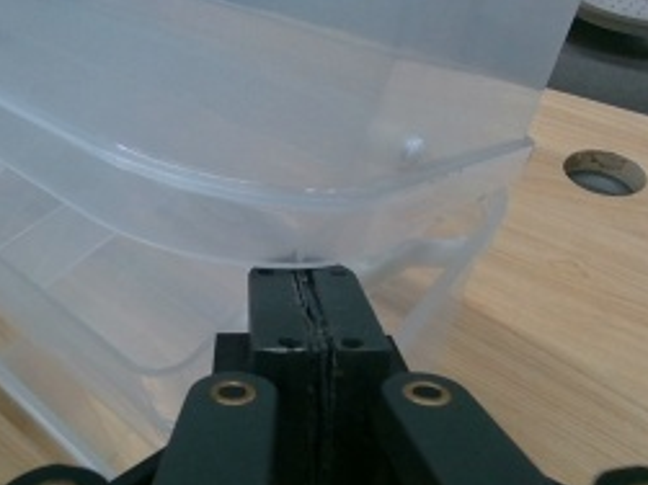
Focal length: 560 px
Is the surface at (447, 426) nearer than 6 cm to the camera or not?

No

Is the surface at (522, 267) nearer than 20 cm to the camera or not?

No

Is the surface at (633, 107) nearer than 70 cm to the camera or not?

No

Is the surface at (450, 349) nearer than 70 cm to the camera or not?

Yes

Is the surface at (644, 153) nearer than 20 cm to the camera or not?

No

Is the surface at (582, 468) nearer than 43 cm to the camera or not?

Yes

